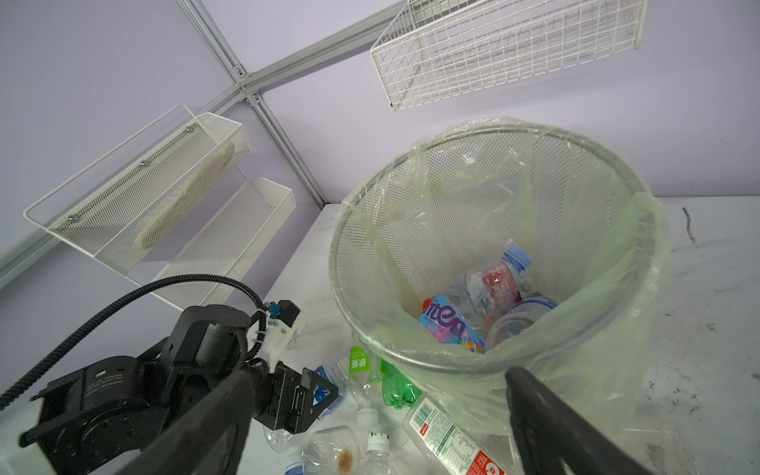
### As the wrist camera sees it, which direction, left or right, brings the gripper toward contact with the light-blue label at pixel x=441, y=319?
right

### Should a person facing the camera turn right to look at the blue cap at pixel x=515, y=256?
no

